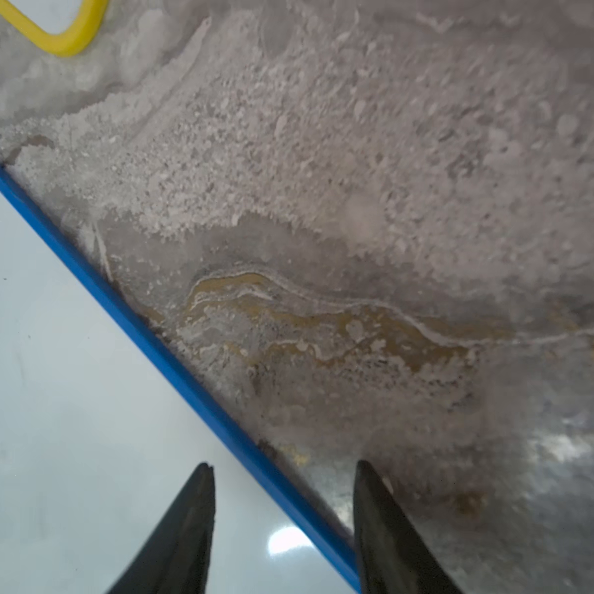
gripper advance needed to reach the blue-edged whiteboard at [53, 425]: 47 mm
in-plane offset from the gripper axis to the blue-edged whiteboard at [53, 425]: left 107 mm, then down 30 mm
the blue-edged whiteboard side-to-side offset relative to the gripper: left 107 mm
